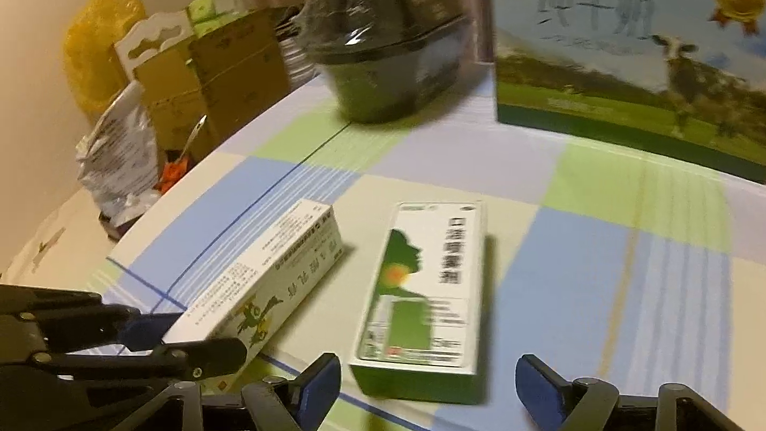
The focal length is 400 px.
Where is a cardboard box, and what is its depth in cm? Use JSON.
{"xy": [227, 75], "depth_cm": 91.3}
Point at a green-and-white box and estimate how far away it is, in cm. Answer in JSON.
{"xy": [418, 341], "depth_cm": 17.5}
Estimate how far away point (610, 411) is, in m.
0.079
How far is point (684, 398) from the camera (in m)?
0.075
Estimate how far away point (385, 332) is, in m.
0.180
